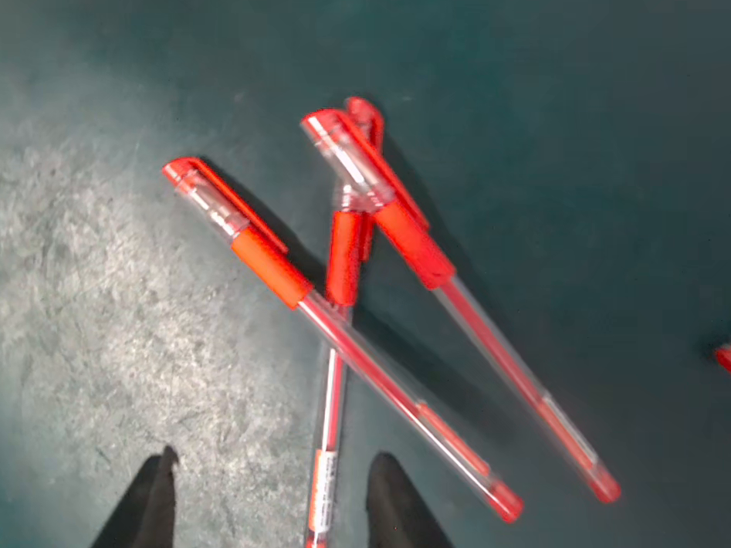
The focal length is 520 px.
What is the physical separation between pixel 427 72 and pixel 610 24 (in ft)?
0.199

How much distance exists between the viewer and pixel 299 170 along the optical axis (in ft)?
0.594

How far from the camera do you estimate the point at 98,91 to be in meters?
0.171

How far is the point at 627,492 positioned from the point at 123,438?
17.1cm

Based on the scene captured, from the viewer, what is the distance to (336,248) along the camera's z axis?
182mm

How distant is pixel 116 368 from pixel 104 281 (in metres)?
0.030

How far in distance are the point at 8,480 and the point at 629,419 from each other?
8.62 inches

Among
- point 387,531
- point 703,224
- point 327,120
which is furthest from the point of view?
point 703,224

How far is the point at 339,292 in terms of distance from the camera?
184 mm

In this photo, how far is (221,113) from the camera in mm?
176

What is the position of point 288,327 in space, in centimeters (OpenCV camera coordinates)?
(-2.8, 1.7, 18.6)

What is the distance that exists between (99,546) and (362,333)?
12.3 centimetres

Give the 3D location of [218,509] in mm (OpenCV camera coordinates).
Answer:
(-54, 77, 191)

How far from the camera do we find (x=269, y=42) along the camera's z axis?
175mm

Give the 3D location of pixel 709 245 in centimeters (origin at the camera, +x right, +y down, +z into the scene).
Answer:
(10.8, -1.1, 19.5)

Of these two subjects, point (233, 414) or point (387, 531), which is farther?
point (233, 414)

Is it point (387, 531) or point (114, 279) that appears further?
point (114, 279)

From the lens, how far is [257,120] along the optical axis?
7.00 inches

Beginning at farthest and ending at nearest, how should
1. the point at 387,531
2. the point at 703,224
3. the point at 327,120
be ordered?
the point at 703,224
the point at 327,120
the point at 387,531

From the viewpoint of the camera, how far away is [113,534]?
2.95 inches

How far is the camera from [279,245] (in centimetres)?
18.3

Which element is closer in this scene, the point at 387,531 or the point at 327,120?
the point at 387,531

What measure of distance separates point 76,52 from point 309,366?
0.138 meters
